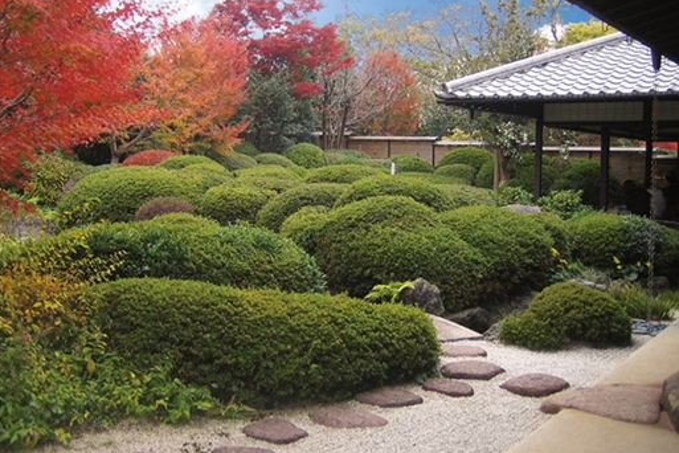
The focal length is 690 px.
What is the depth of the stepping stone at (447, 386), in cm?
437.1
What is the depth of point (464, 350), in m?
5.250
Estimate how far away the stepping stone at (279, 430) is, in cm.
358.0
